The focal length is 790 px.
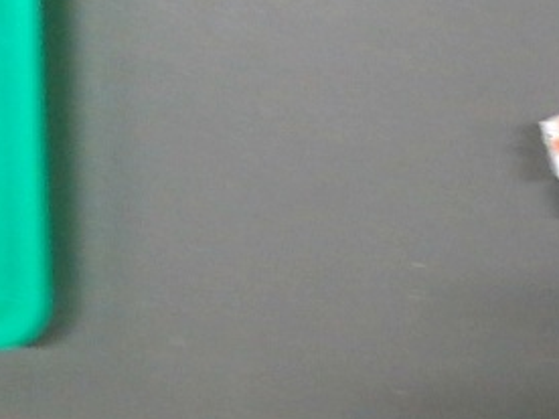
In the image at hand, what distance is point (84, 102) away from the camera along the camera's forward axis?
19.80 inches

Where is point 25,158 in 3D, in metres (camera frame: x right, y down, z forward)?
(-0.143, -0.028, 0.484)

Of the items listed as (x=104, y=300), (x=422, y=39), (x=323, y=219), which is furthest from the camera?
(x=104, y=300)

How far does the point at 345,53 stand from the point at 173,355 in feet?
0.729

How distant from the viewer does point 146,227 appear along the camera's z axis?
0.511 m

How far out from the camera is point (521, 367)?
48.2cm

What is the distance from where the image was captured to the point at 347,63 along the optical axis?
1.539 ft

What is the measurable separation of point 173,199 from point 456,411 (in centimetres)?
22.6

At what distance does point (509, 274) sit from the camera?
473 mm

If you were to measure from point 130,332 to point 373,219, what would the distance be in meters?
0.175

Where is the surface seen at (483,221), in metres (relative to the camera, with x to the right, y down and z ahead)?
(0.125, 0.007, 0.471)

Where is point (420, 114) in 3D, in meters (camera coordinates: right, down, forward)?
(0.084, -0.057, 0.466)

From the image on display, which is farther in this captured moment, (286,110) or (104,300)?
(104,300)

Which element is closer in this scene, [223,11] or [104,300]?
[223,11]

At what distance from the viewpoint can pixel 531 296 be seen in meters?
0.473

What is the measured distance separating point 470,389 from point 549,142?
167mm

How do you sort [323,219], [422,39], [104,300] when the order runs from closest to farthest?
[422,39]
[323,219]
[104,300]

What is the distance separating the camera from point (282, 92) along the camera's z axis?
47.9cm

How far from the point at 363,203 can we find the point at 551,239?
0.389 ft

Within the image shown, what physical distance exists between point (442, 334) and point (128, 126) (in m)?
0.232

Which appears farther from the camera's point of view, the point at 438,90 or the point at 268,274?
the point at 268,274

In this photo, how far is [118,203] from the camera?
511 millimetres

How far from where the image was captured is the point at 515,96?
0.454 metres
